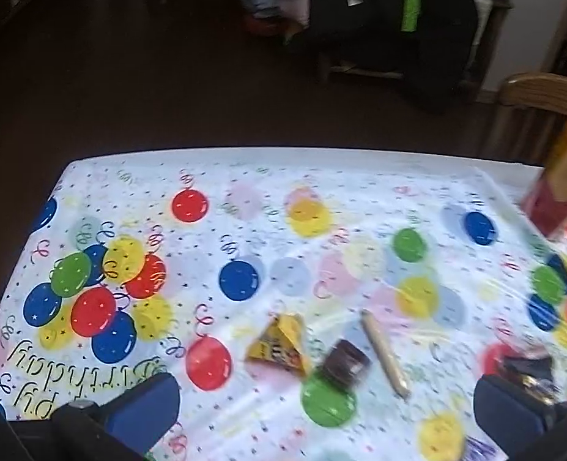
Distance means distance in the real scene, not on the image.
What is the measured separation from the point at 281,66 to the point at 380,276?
1888mm

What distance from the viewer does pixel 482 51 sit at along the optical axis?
1852 mm

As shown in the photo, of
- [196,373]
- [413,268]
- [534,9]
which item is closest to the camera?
[196,373]

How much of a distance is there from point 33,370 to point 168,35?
239.0cm

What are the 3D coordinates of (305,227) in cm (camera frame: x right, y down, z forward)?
(2.3, -0.3, 47.2)

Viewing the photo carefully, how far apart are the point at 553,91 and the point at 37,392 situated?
3.118 feet

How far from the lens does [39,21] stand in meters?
2.607

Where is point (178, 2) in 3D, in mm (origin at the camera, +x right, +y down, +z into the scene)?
(-720, -1515, 2716)

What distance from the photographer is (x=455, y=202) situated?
51.3 cm

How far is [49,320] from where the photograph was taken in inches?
14.94

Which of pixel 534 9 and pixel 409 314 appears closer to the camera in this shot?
pixel 409 314

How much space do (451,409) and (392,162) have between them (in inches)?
12.39

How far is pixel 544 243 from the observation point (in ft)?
1.497

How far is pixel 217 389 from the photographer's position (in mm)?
349

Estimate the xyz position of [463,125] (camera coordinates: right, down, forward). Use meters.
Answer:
(0.789, -0.480, 1.889)

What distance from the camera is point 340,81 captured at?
2.038m

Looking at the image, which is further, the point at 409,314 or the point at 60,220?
the point at 60,220

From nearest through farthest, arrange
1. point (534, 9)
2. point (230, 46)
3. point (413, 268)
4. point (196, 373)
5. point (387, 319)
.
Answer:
point (196, 373)
point (387, 319)
point (413, 268)
point (534, 9)
point (230, 46)

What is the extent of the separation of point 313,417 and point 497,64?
213.5 cm

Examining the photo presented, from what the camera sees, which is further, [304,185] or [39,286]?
[304,185]

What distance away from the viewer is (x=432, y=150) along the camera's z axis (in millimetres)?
1740

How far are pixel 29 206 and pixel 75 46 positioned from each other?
1317 mm

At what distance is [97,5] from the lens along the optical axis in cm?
274.3
